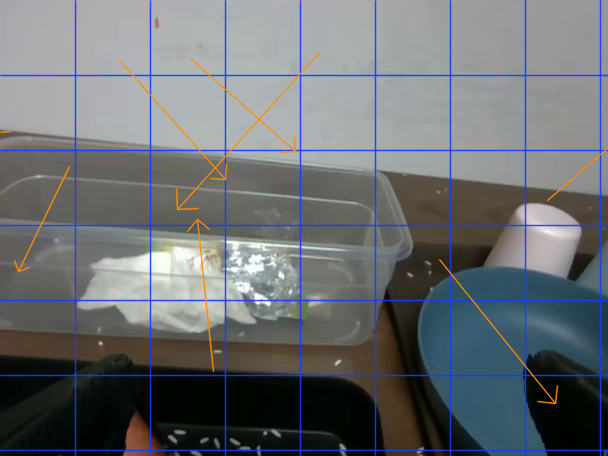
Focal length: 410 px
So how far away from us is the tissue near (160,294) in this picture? 27.9 centimeters
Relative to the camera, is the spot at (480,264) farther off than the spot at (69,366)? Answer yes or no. Yes
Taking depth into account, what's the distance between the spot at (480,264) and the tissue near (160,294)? 31.7 centimeters
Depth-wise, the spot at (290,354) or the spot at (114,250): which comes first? The spot at (114,250)
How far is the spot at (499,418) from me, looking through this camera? 26.6 centimeters
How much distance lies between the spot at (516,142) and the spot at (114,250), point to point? 55.4 centimeters
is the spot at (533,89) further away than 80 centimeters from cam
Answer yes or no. No
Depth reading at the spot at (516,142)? 58.2 centimeters
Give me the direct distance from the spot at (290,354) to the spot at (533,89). 49.3 centimeters
